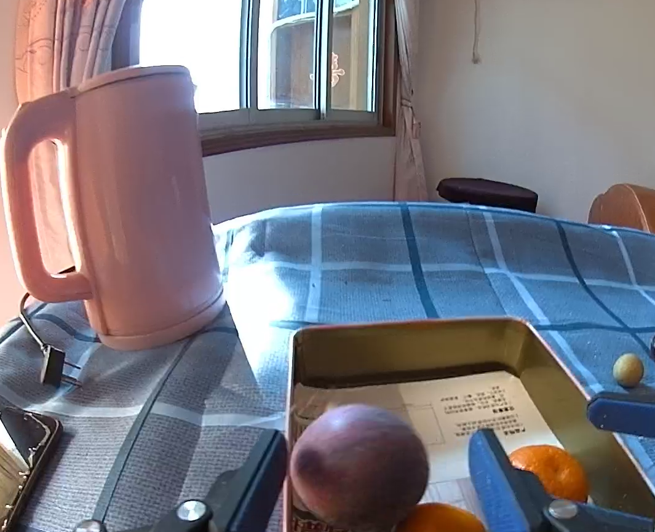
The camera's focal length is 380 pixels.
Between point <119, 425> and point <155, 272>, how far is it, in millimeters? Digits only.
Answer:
128
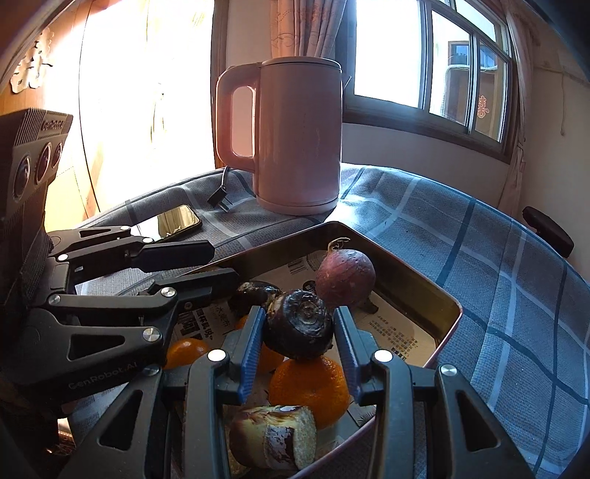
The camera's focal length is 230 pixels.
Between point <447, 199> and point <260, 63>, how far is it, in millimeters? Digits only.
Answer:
341
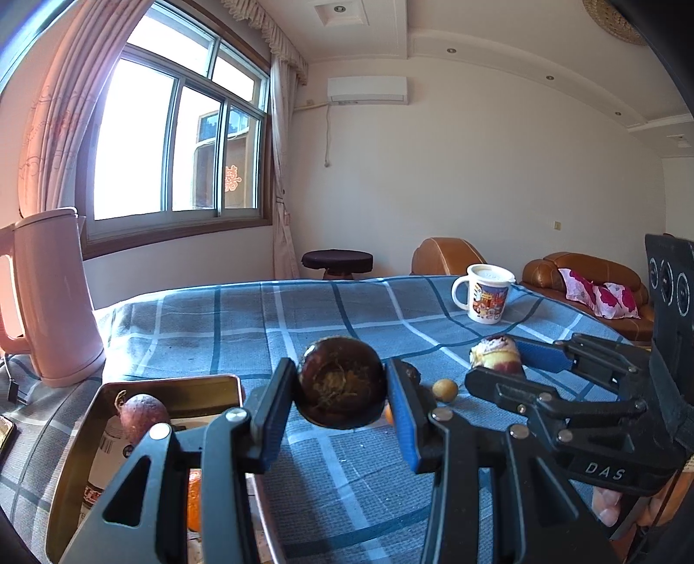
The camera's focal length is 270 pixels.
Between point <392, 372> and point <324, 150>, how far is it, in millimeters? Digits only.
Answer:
2717
